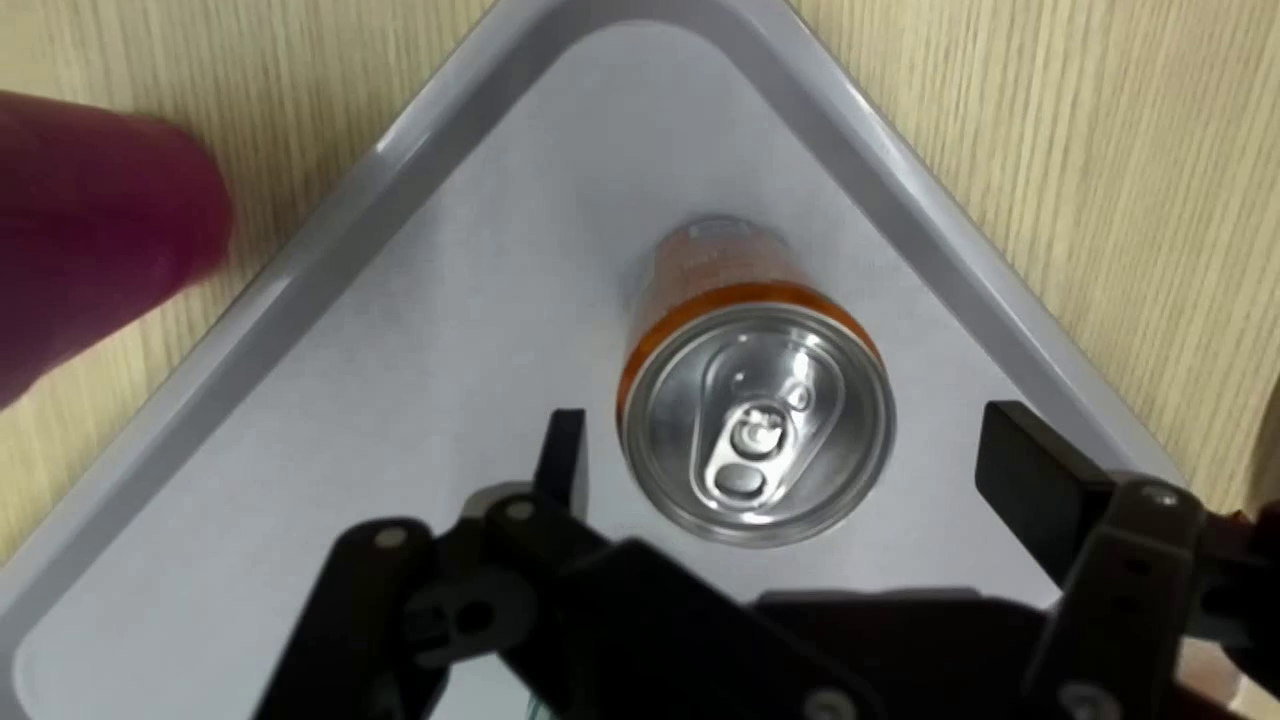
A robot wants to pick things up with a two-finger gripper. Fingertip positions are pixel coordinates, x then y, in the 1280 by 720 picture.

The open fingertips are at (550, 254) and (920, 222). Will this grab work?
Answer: No

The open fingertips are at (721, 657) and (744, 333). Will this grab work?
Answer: No

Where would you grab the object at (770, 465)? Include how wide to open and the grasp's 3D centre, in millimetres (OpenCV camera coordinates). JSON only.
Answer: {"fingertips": [[584, 432], [900, 323]], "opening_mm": 77, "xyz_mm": [21, 6, 168]}

